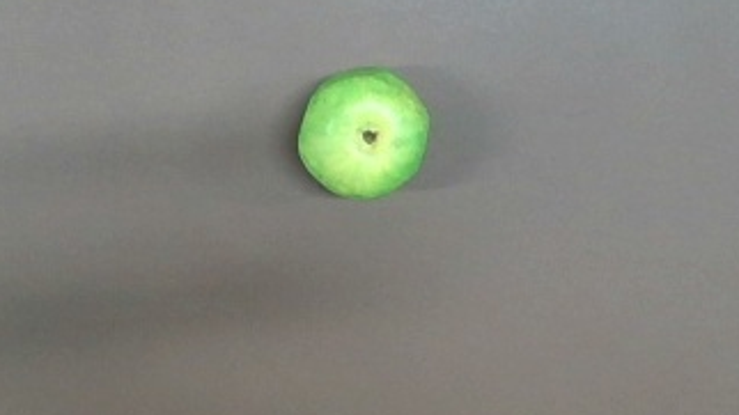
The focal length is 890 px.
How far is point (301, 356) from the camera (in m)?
0.602
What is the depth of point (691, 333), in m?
0.590
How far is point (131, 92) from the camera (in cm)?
56.9
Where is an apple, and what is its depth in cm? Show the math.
Position in the image: (366, 122)
Endpoints: (363, 67), (363, 198)
Apparent size = 198 - 67 = 131 px
Real size ≈ 7.4 cm
Depth = focal length · real size / apparent size = 890 · 7.4 / 131 = 50.3 cm
